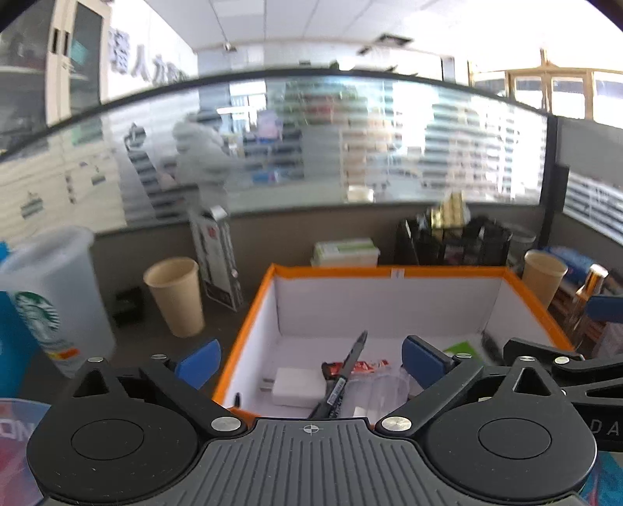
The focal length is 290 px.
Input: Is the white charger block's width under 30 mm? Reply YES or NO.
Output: NO
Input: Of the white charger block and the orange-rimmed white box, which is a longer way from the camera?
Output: orange-rimmed white box
